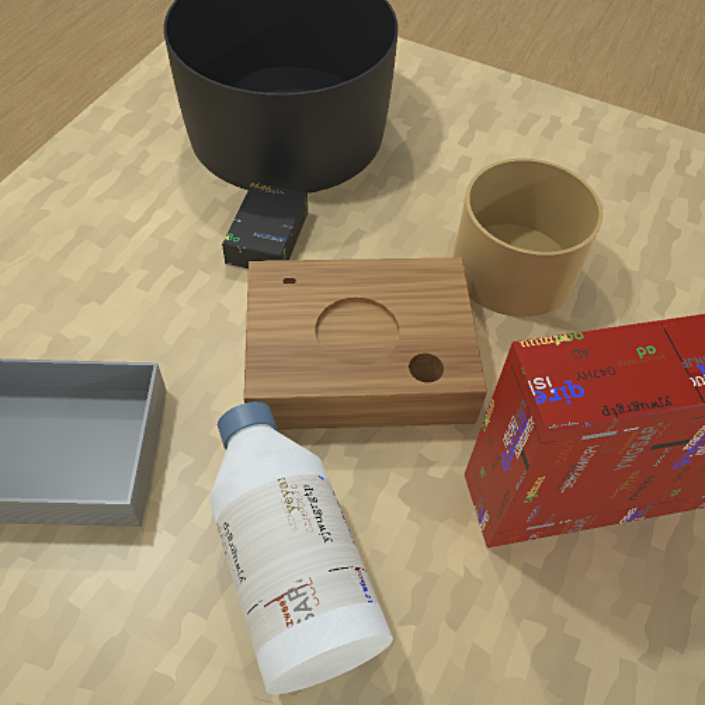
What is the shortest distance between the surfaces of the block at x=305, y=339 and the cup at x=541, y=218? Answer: About 7 mm
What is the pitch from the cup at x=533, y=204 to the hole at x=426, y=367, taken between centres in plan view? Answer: About 130 mm
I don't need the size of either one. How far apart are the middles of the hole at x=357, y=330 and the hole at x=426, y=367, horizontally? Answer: About 47 mm
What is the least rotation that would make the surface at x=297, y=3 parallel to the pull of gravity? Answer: About 2 degrees
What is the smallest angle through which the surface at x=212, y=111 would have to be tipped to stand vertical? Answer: About 1 degree
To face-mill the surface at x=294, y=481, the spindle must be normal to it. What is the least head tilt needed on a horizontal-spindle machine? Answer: About 70 degrees
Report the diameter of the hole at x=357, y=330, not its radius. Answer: About 49 mm
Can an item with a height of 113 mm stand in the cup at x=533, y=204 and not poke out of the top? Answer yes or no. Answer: No
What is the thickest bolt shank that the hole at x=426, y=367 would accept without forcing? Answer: About 20 mm
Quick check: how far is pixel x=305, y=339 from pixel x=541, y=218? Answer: About 205 mm
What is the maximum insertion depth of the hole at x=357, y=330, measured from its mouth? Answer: About 4 mm
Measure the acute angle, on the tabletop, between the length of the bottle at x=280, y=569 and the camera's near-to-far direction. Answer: About 24 degrees
